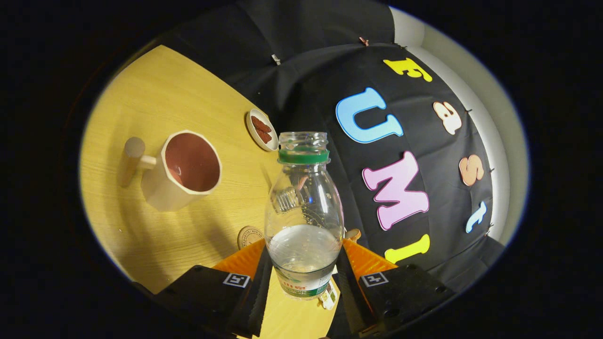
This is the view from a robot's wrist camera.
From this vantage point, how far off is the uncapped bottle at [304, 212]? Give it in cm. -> Somewhere near 9.0 cm.
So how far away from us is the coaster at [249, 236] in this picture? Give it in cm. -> 31.9 cm or so.
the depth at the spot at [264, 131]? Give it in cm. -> Estimated at 62.0 cm.
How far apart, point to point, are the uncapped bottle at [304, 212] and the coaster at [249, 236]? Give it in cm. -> Around 29.8 cm, point to point.
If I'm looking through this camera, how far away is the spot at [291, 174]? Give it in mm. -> That's 92 mm.
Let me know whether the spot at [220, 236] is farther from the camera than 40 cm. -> No
